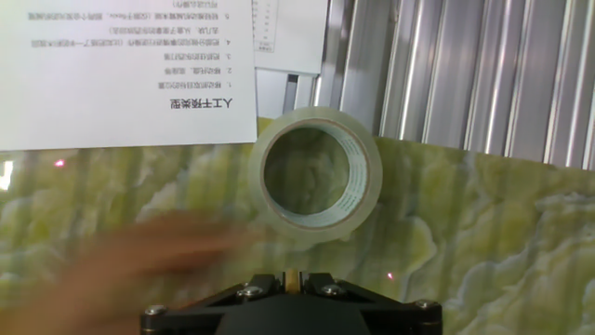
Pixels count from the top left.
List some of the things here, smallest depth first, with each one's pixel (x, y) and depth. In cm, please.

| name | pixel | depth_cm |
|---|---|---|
| clear tape roll | [361, 195] | 31.0 |
| white paper sheet | [74, 73] | 34.2 |
| white paper sheet | [289, 34] | 35.9 |

